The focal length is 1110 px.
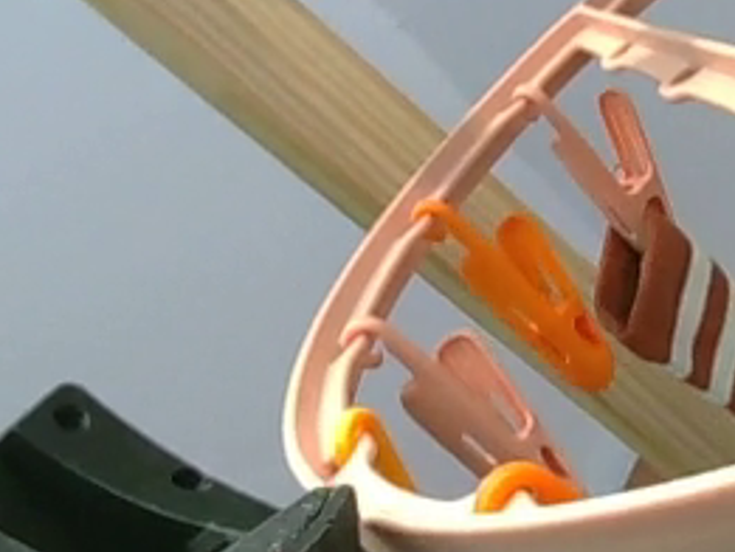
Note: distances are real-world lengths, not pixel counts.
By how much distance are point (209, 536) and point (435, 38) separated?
76.2cm

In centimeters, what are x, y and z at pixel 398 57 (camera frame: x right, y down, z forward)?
(2.9, -18.4, 97.3)

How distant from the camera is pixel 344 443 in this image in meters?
0.195

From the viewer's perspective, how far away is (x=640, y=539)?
0.109 metres

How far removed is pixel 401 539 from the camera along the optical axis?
0.155m

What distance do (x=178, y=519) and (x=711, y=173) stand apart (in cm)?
72.5

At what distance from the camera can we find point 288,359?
0.859 metres

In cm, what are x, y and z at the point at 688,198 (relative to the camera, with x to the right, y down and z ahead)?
(27.4, -6.7, 92.9)

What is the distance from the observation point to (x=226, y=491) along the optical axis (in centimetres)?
26.7

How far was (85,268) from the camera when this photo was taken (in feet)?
2.656

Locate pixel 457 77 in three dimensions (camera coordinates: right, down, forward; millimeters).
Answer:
(81, -172, 985)

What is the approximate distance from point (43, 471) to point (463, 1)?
0.717 m

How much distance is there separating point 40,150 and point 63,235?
6.1 cm

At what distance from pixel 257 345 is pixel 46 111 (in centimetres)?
21.6

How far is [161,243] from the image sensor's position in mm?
837

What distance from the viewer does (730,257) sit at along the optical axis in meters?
0.951

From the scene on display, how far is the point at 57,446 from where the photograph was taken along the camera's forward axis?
0.884 ft
